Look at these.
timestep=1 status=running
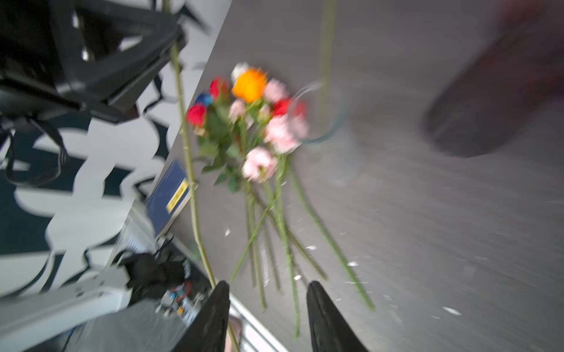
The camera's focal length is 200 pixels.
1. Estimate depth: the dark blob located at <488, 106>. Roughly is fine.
21 centimeters
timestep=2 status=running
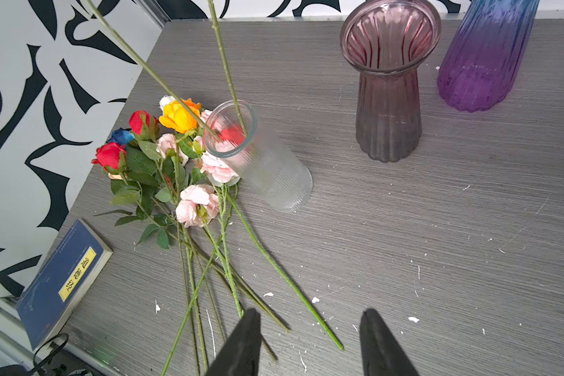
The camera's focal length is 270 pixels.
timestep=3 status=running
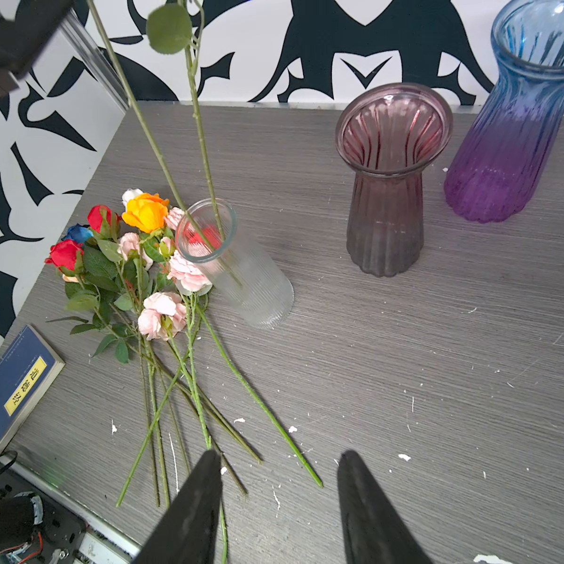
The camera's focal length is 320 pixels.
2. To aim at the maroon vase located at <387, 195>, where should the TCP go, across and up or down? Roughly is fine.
right 11 centimeters; up 2 centimeters
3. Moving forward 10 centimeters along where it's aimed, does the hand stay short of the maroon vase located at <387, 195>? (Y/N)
Y
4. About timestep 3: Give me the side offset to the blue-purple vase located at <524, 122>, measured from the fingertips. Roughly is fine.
right 24 centimeters
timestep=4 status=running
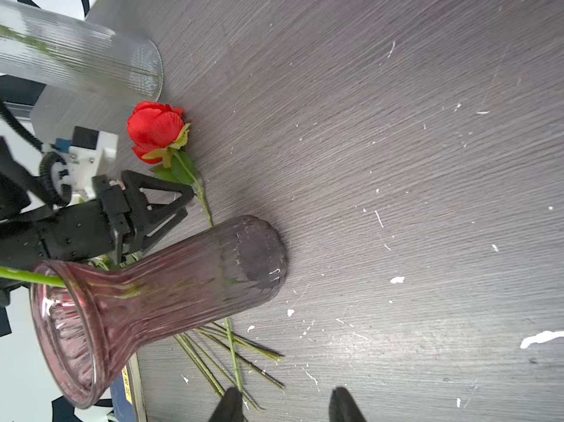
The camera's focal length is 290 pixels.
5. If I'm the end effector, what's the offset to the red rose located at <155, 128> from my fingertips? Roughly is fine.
left 17 centimeters; up 3 centimeters; forward 34 centimeters
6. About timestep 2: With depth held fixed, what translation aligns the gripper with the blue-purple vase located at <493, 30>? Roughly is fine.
right 22 centimeters; up 8 centimeters
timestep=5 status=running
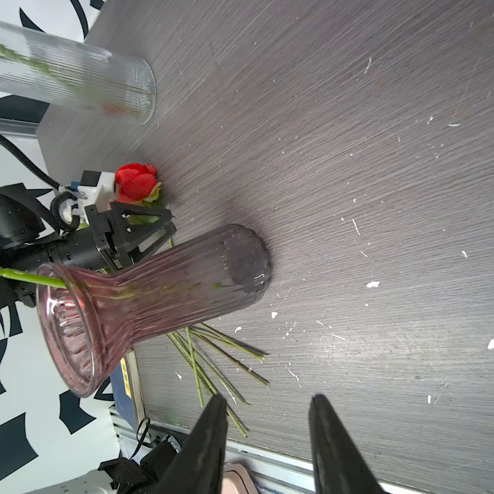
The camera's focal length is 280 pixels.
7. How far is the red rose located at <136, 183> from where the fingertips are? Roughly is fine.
43 centimeters
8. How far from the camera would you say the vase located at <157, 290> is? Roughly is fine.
23 centimeters
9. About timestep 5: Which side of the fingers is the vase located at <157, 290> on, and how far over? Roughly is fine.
left 9 centimeters
